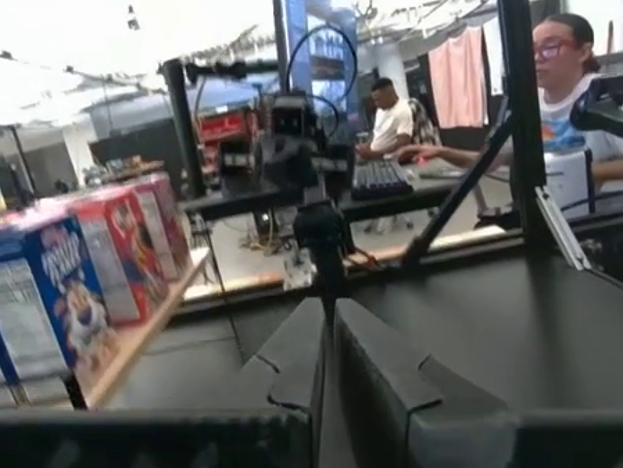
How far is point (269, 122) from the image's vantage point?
1.978 feet

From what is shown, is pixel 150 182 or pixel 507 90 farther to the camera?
pixel 507 90

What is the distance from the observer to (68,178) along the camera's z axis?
4310 millimetres

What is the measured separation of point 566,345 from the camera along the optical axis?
1.624ft

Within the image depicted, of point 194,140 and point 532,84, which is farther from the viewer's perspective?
point 194,140

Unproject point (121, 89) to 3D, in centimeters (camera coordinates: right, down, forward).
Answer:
(-193.1, -146.5, 445.9)

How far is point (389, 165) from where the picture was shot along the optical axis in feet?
4.853

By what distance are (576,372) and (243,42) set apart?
4446mm

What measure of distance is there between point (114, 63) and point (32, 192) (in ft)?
4.780

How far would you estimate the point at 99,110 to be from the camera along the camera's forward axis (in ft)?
14.534

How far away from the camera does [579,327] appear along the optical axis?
52.3cm

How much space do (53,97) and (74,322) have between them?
469.1cm

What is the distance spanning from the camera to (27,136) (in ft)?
13.415

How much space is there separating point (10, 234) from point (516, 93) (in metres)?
0.712

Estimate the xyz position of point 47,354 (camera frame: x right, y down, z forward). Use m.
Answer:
(-0.176, 0.080, 0.288)

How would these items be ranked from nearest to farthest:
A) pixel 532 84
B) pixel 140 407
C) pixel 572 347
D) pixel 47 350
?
pixel 47 350 → pixel 572 347 → pixel 140 407 → pixel 532 84

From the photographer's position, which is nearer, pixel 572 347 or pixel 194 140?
pixel 572 347

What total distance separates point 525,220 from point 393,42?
3552mm

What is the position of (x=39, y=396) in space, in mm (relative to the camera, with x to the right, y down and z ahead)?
(-189, 113, 299)

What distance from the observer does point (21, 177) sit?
404.5 cm

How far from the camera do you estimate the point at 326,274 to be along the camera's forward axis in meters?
0.783

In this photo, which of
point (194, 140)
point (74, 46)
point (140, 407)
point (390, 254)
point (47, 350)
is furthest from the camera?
point (74, 46)

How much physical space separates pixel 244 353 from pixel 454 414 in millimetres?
603
